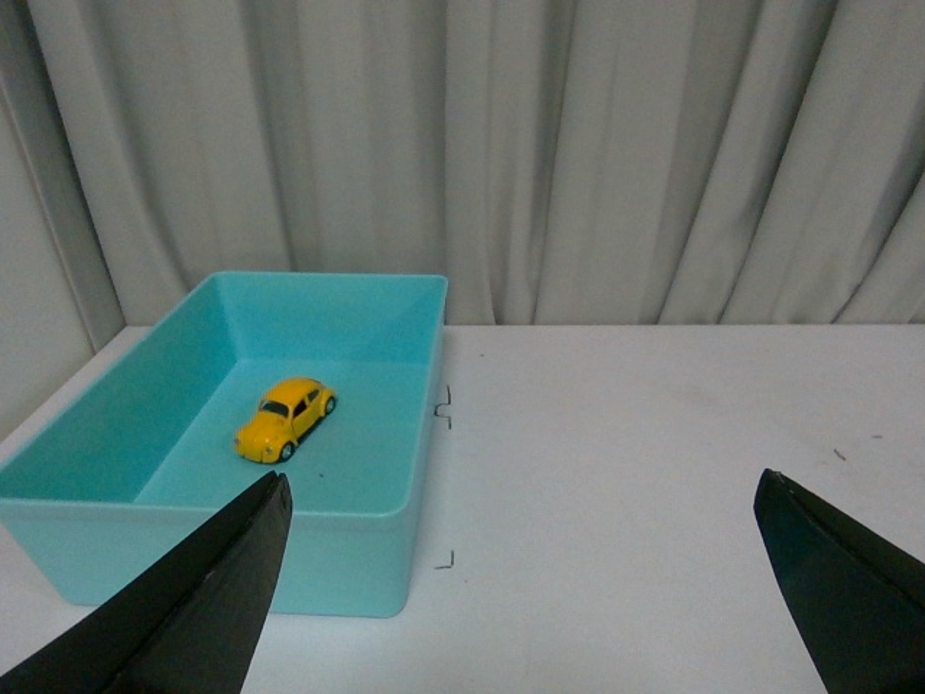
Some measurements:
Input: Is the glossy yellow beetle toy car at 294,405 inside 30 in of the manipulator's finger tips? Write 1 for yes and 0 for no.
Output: 1
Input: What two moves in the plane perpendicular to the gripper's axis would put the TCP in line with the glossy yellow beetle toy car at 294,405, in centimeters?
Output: left by 14.5 cm; down by 20.1 cm
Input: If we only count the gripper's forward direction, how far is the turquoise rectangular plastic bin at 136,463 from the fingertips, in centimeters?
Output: about 25.9 cm
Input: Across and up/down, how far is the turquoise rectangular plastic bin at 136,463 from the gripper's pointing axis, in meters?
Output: left by 0.256 m; down by 0.219 m
